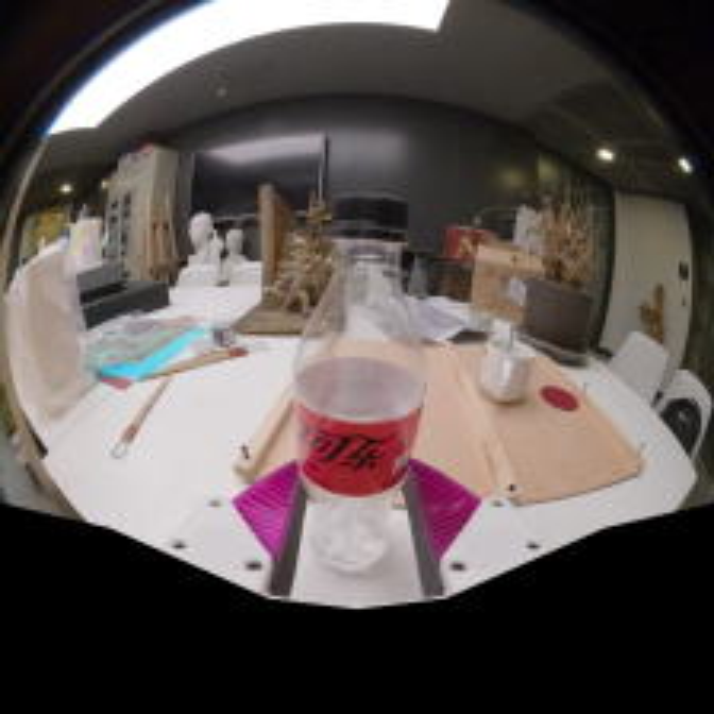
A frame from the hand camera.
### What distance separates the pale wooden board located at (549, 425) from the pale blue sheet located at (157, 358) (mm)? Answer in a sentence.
Going straight from the pale wooden board located at (549, 425) to the pale blue sheet located at (157, 358) covers 727 millimeters.

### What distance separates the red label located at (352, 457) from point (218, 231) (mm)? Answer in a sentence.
Going straight from the red label located at (352, 457) to point (218, 231) covers 3079 millimeters.

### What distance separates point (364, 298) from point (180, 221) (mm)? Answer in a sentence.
Going straight from point (364, 298) to point (180, 221) covers 3363 millimeters.

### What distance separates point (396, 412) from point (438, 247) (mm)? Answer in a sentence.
Going straight from point (396, 412) to point (438, 247) covers 2748 millimeters.

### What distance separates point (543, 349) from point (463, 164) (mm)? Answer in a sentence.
Going straight from point (543, 349) to point (463, 164) covers 2522 millimeters.

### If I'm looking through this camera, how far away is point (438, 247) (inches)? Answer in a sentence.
From where the picture was taken, point (438, 247) is about 98.6 inches away.

